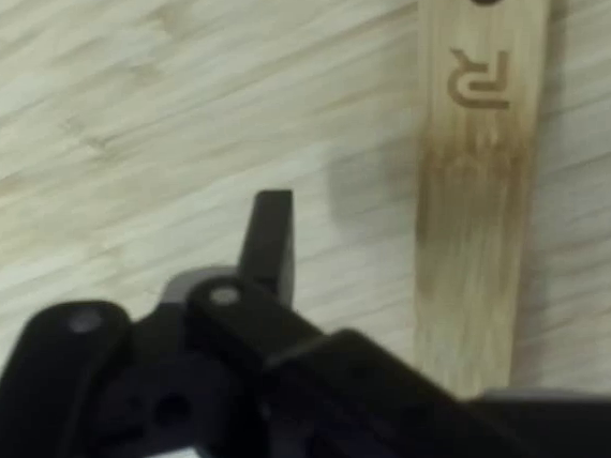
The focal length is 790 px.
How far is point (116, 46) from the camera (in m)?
0.173
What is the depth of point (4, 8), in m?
0.171
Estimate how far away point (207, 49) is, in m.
0.172
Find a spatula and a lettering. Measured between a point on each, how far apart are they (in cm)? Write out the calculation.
Spatula: pixel (477, 163), depth ~ 15.8 cm
Lettering: pixel (480, 80), depth ~ 15.3 cm
Difference in the image plane ~ 1.6 cm
Depth difference = 15.8 - 15.3 = 0.5 cm
Straight-line distance = sqrt(difference in the image plane**2 + depth difference**2) = sqrt(1.6**2 + 0.5**2) = 1.7 cm
